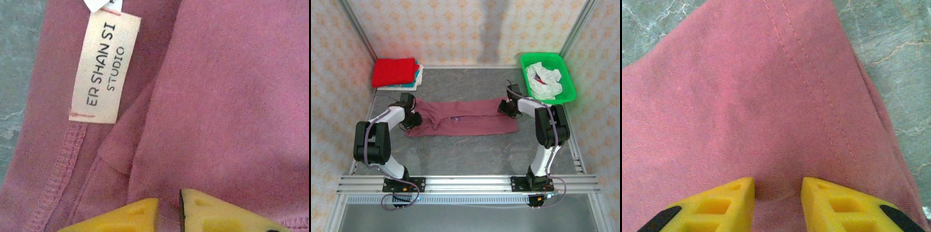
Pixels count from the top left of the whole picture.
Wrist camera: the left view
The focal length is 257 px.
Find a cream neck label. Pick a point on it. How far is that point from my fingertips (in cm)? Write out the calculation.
Where the fingertips would meet: at (169, 203), depth ~ 9.4 cm
Cream neck label: at (103, 68), depth ~ 8.9 cm
Ahead = object depth - fingertip depth = 8.9 - 9.4 = -0.5 cm
Right of the fingertips ~ -2.3 cm
Down from the fingertips ~ -4.9 cm
Distance = sqrt(ahead**2 + right**2 + down**2) = sqrt((-0.5)**2 + (-2.3)**2 + (-4.9)**2) = 5.4 cm
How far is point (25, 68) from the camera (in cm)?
8.8
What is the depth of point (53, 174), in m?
0.10
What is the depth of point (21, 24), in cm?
8.5
